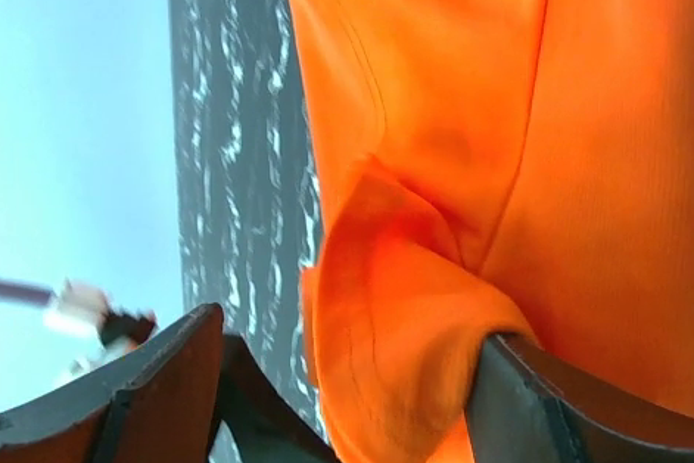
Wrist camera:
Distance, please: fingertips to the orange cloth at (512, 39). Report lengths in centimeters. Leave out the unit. 8.4
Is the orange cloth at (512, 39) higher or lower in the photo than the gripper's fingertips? higher
